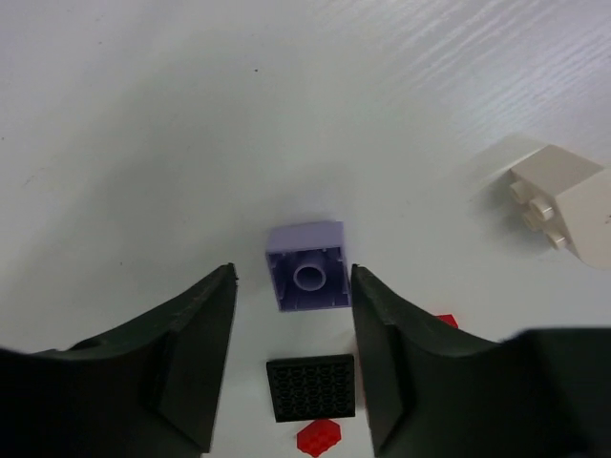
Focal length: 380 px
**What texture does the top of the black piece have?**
Rows of small raised bumps

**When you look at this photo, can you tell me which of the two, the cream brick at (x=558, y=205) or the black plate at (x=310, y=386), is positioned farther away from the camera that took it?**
black plate

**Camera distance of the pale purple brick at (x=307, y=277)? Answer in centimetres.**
14.8

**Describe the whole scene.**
Two dark gripper fingers reach in from the bottom of the view over a pale, smooth surface. A purple toy brick with its hollow side showing sits near the gap between the fingertips, with a black studded piece and small red pieces nearby. A cream brick with studs lies off to the right.

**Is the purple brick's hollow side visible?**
Yes, it is.

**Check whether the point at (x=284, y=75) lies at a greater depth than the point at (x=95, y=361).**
yes

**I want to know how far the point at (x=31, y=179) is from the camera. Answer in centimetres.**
15.5

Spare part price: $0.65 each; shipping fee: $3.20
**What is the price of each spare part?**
Each spare part costs $0.65.

